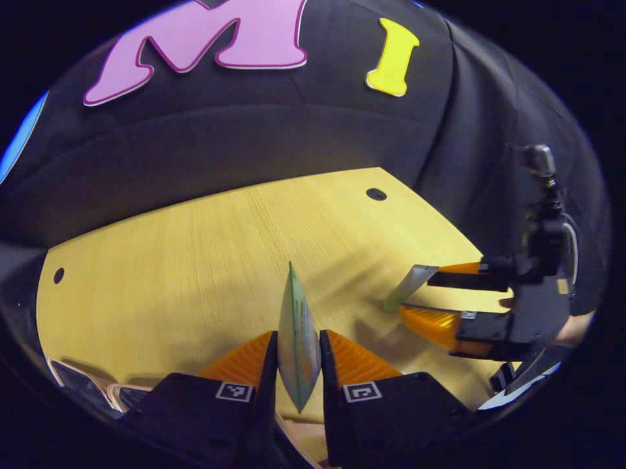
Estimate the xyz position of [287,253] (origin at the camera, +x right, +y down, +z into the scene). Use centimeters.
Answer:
(-4.2, 3.6, 33.9)

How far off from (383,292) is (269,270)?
0.190m

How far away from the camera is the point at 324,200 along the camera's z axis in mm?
457

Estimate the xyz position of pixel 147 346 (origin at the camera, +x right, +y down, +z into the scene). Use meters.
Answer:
(-0.224, 0.175, 0.178)

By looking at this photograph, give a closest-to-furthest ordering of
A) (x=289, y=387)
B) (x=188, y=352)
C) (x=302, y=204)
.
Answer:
1. (x=289, y=387)
2. (x=188, y=352)
3. (x=302, y=204)

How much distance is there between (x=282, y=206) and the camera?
0.418 metres

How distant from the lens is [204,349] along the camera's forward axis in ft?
0.674

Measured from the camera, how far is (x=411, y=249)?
0.413 meters

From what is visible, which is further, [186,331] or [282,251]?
[282,251]

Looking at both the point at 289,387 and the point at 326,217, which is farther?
the point at 326,217

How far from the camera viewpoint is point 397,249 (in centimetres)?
39.9

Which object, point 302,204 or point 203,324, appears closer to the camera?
point 203,324

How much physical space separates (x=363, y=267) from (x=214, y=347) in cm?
27.2

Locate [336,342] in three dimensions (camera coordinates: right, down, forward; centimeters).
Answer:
(1.7, 7.9, 11.8)

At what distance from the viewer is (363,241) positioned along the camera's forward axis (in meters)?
0.393

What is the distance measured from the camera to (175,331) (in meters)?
0.211

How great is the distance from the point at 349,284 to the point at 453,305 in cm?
22.9

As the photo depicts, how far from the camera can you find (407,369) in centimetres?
22.5

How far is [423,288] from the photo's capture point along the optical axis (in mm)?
338

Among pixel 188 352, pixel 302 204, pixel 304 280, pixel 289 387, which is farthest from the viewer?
pixel 302 204

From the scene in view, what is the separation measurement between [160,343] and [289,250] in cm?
26.7

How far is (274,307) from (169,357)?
0.584 ft

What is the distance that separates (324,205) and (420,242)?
0.244m
